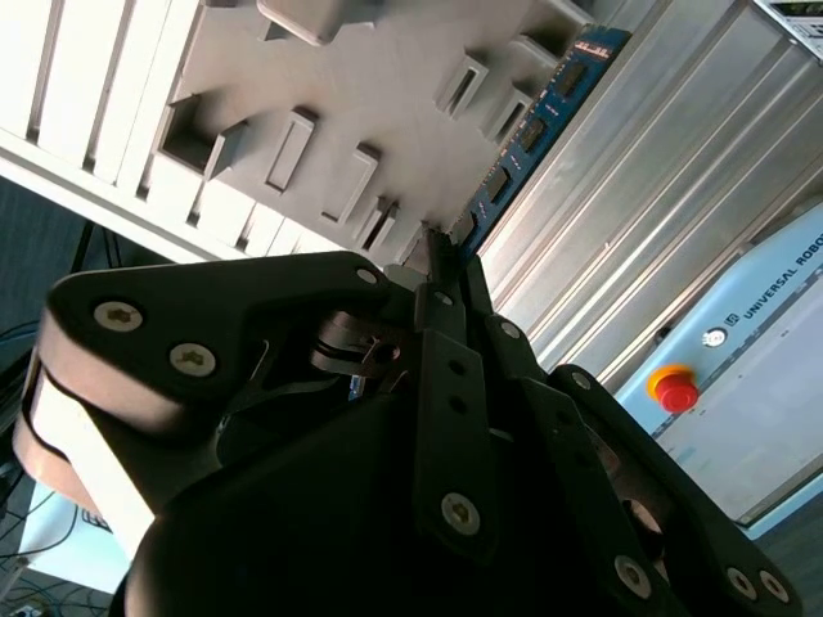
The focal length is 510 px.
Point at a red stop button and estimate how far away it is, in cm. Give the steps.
Position in the image: (678, 395)
Edges: (668, 376), (686, 410)
Size in pixels = √((686 - 668)² + (410 - 376)²) = 38 px
Actual size ≈ 2.9 cm
Depth = focal length · actual size / size in pixels = 510 · 2.9 / 38 = 38.9 cm
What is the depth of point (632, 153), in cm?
34.5
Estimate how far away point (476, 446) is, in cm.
8.3
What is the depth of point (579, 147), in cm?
34.4
